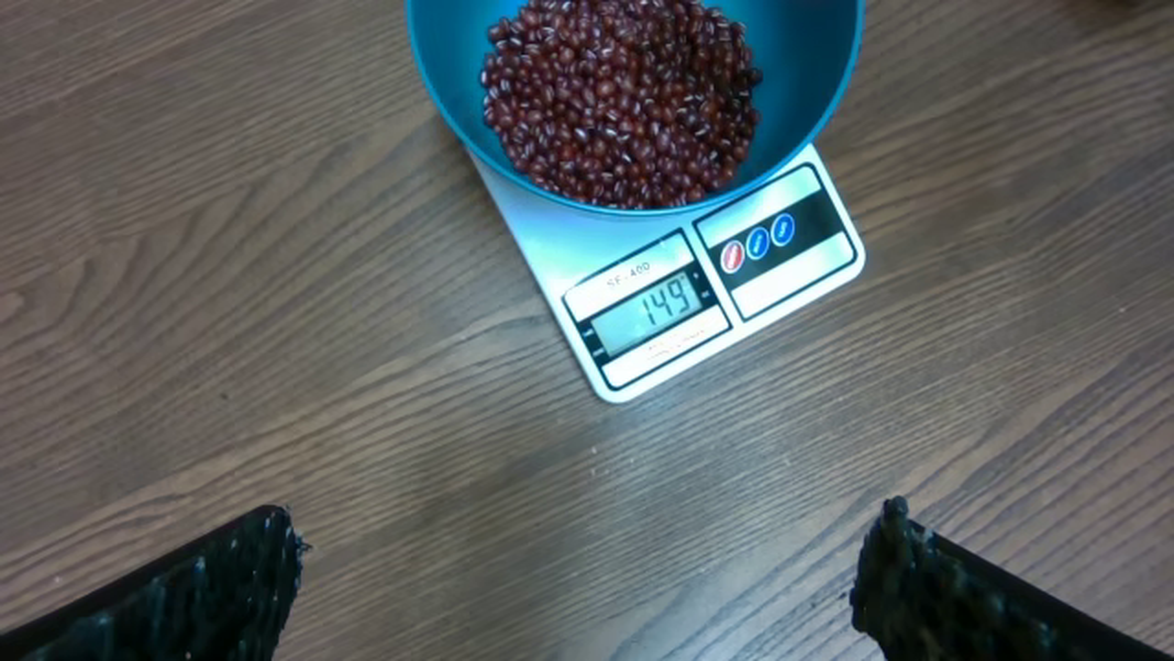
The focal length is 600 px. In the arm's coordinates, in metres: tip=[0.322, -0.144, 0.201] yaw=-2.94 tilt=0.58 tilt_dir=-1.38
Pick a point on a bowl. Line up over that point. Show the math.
Bowl: pixel (828, 54)
Where the gripper would land: (581, 449)
Gap right in the image ≈ 0.094 m
Gap up in the image ≈ 0.158 m
Image right, in the arm's axes = (cos(yaw), sin(yaw)) = (cos(-2.94), sin(-2.94)) = (-0.980, -0.200)
Image up, in the arm's axes = (-sin(yaw), cos(yaw)) = (0.200, -0.980)
Move = gap right × image right + gap up × image up = 0.094 × (-0.980, -0.200) + 0.158 × (0.200, -0.980) = (-0.061, -0.174) m
New position = tip + move = (0.322, -0.144) + (-0.061, -0.174) = (0.261, -0.318) m
Distance to move = √((-0.061)² + (-0.174)²) = 0.184 m
Lined up before the move (within 0.02 m)? 0.184 ≥ 0.02, so no
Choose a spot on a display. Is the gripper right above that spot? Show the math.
Display: pixel (646, 302)
Where the gripper would land: (581, 449)
Gap right in the image ≈ 0.030 m
Gap up in the image ≈ 0.072 m
Image right, in the arm's axes = (cos(yaw), sin(yaw)) = (cos(-2.94), sin(-2.94)) = (-0.980, -0.200)
Image up, in the arm's axes = (-sin(yaw), cos(yaw)) = (0.200, -0.980)
Move = gap right × image right + gap up × image up = 0.030 × (-0.980, -0.200) + 0.072 × (0.200, -0.980) = (-0.015, -0.077) m
New position = tip + move = (0.322, -0.144) + (-0.015, -0.077) = (0.307, -0.221) m
Distance to move = √((-0.015)² + (-0.077)²) = 0.078 m
Lined up (within 0.02 m)? 0.078 ≥ 0.02, so no
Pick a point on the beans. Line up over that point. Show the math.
Beans: pixel (615, 92)
Where the gripper would land: (581, 449)
Gap right in the image ≈ 0.012 m
Gap up in the image ≈ 0.156 m
Image right, in the arm's axes = (cos(yaw), sin(yaw)) = (cos(-2.94), sin(-2.94)) = (-0.980, -0.200)
Image up, in the arm's axes = (-sin(yaw), cos(yaw)) = (0.200, -0.980)
Move = gap right × image right + gap up × image up = 0.012 × (-0.980, -0.200) + 0.156 × (0.200, -0.980) = (0.019, -0.155) m
New position = tip + move = (0.322, -0.144) + (0.019, -0.155) = (0.341, -0.299) m
Distance to move = √(0.019² + (-0.155)²) = 0.156 m
Lined up before the move (within 0.02 m)? 0.156 ≥ 0.02, so no
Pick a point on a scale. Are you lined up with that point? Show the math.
Scale: pixel (804, 252)
Where the gripper would land: (581, 449)
Gap right in the image ≈ 0.109 m
Gap up in the image ≈ 0.098 m
Image right, in the arm's axes = (cos(yaw), sin(yaw)) = (cos(-2.94), sin(-2.94)) = (-0.980, -0.200)
Image up, in the arm's axes = (-sin(yaw), cos(yaw)) = (0.200, -0.980)
Move = gap right × image right + gap up × image up = 0.109 × (-0.980, -0.200) + 0.098 × (0.200, -0.980) = (-0.087, -0.118) m
New position = tip + move = (0.322, -0.144) + (-0.087, -0.118) = (0.235, -0.262) m
Distance to move = √((-0.087)² + (-0.118)²) = 0.147 m
Lined up (within 0.02 m)? 0.147 ≥ 0.02, so no
